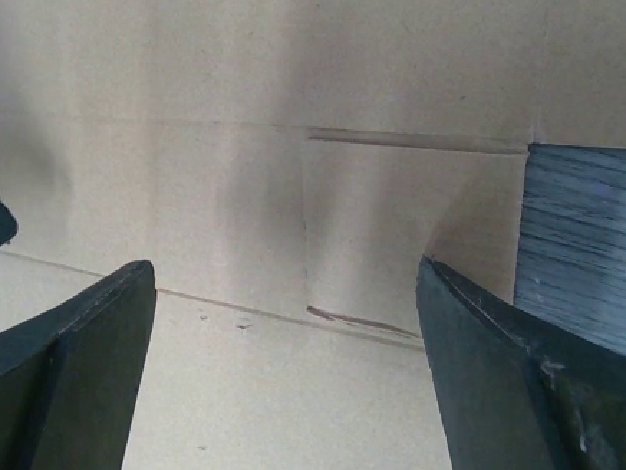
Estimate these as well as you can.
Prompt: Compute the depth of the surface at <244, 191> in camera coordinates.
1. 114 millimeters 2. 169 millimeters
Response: 2

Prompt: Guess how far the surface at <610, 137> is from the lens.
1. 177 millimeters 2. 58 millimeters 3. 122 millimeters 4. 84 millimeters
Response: 3

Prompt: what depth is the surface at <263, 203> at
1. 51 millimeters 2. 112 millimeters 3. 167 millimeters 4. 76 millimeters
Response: 3

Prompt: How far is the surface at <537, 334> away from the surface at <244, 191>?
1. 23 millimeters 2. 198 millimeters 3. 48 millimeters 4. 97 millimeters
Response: 4

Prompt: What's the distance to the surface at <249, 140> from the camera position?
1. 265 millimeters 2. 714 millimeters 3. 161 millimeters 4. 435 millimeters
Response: 3

